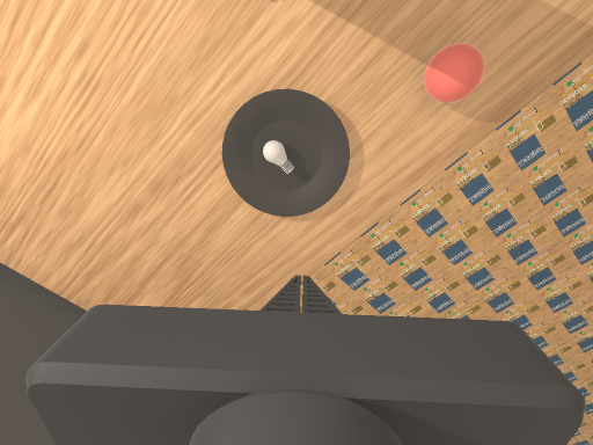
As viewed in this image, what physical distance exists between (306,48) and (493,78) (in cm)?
26.2

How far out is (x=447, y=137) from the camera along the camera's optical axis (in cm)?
42.2

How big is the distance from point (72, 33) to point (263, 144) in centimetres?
27.5

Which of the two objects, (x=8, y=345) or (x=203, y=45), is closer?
(x=203, y=45)

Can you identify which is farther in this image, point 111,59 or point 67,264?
point 67,264

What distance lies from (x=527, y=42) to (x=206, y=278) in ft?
2.001

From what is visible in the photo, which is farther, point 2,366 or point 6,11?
point 2,366

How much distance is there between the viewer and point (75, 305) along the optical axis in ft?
1.834

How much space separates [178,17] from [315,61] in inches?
7.08

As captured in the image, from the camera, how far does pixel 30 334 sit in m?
0.478

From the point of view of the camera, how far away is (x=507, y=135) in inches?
49.03

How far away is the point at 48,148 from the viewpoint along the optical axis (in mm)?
423

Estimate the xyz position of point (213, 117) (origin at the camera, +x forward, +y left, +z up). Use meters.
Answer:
(0.406, 0.120, 0.152)

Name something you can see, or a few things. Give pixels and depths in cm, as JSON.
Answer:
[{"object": "plate", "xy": [304, 146], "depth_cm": 42.2}, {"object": "ball", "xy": [454, 72], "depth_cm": 32.7}, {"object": "bulb", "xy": [277, 155], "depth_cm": 39.7}]

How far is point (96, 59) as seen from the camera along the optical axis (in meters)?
0.371

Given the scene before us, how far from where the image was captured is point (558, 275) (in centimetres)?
159.9

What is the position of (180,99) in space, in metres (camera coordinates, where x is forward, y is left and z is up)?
(0.394, 0.164, 0.173)

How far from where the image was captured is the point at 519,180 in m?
1.341
